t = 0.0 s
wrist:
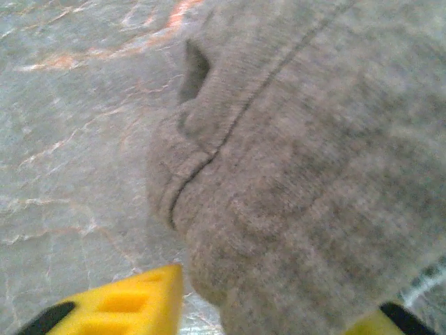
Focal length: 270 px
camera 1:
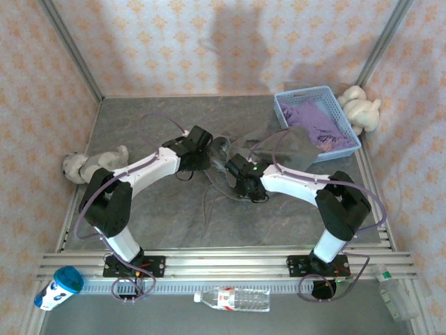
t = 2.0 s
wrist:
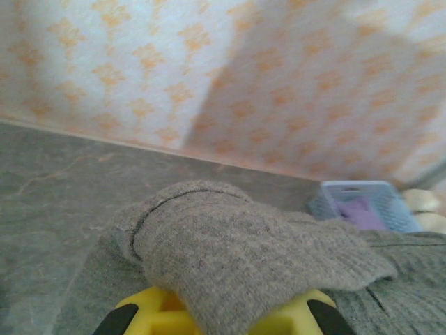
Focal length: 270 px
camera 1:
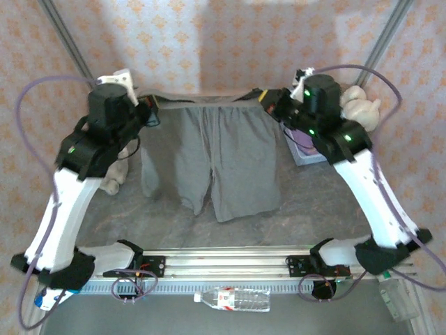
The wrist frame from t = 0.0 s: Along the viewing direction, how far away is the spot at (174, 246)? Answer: roughly 17 cm
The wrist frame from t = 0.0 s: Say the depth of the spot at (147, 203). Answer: roughly 17 cm
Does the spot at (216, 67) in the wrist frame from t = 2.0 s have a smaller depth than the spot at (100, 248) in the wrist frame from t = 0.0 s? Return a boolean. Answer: false
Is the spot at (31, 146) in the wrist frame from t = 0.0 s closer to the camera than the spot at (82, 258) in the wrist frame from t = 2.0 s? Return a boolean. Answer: true
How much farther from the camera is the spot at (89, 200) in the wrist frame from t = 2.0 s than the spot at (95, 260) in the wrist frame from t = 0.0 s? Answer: 37 cm
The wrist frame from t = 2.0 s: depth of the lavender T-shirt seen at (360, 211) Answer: roughly 75 cm
